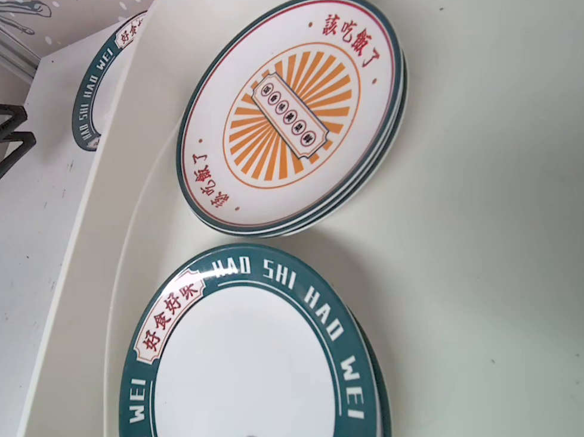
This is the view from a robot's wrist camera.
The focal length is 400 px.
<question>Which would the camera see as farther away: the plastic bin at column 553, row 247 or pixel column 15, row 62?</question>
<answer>pixel column 15, row 62</answer>
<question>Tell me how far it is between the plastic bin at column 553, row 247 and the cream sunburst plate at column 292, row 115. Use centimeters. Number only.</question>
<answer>16.9</answer>
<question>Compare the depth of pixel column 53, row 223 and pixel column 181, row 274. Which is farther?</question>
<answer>pixel column 53, row 223</answer>
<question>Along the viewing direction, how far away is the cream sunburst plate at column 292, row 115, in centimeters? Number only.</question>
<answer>30.9</answer>
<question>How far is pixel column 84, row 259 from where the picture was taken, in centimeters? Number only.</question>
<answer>27.1</answer>
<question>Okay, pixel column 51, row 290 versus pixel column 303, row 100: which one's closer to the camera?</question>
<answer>pixel column 303, row 100</answer>
